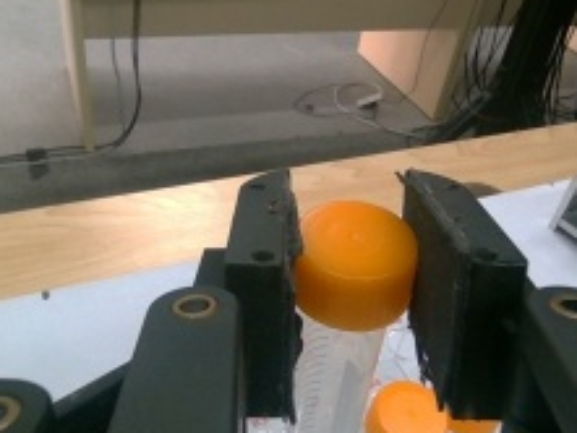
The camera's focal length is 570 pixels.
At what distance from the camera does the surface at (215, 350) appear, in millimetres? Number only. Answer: 63
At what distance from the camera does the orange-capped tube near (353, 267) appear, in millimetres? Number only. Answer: 97
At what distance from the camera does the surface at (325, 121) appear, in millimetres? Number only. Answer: 1901
